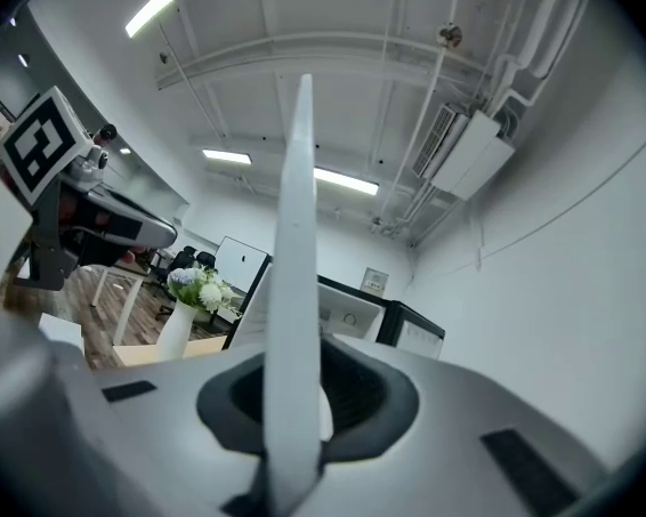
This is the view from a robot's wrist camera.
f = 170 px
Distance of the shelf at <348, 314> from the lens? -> 2.2 feet
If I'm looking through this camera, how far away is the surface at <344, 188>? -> 9.9 feet
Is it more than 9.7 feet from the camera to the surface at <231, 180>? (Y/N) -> Y
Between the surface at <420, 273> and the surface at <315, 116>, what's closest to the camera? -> the surface at <315, 116>
